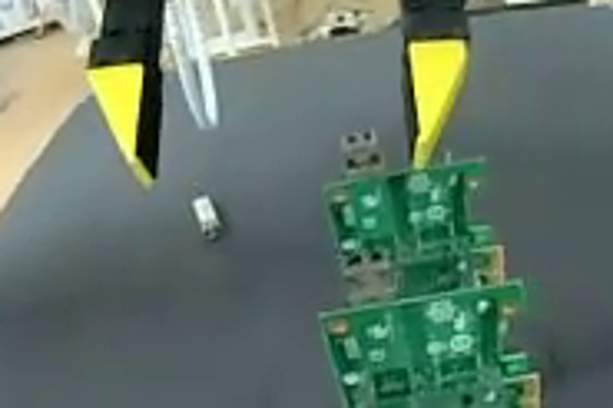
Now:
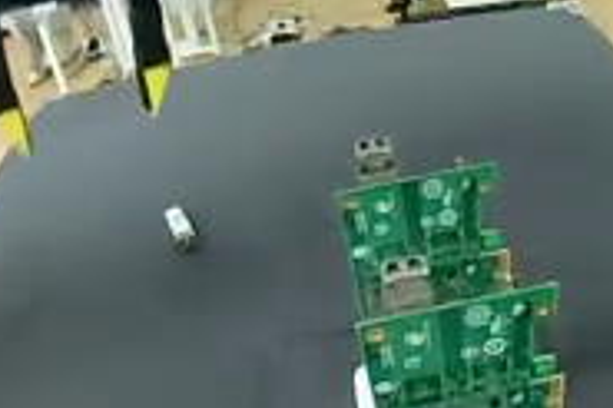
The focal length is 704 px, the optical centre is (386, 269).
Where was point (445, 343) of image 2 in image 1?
[410, 337]
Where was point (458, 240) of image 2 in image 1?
[448, 235]
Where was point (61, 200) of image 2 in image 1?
[98, 189]
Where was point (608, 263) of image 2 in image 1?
out of view
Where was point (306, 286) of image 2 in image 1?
[324, 279]
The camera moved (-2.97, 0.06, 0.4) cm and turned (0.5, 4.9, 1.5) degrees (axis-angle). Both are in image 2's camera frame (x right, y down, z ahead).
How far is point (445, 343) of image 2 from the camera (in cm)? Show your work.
Same point in image 1: (410, 337)
Lens distortion: small
Corrected for the turn = (410, 337) rotated by (-0.5, -4.9, -1.5) degrees = (352, 343)
Disparity in x = 352 - 445 = -93 px
Pixels from centre = 352 - 386 = -34 px
Depth = (focal length × move right - pixels from centre × move ahead) / disparity = (704 × (-2.97) - (-34) × 0.4) / (-93) = (-2090.88 - (-13.6)) / (-93) = -2077.28 / (-93) = 22.3 cm
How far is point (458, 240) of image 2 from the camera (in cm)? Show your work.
Same point in image 1: (448, 235)
Lens distortion: small
Corrected for the turn = (448, 235) rotated by (-0.5, -4.9, -1.5) degrees = (387, 240)
Disparity in x = 387 - 458 = -71 px
Pixels from centre = 387 - 386 = 1 px
Depth = (focal length × move right - pixels from centre × move ahead) / disparity = (704 × (-2.97) - 1 × 0.4) / (-71) = (-2090.88 - 0.4) / (-71) = -2091.28 / (-71) = 29.5 cm
